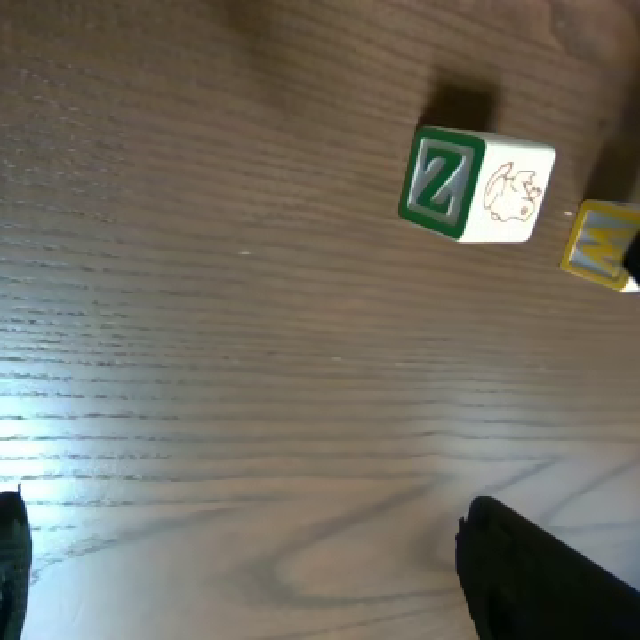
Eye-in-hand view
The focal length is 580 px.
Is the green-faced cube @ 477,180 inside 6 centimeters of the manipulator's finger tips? No
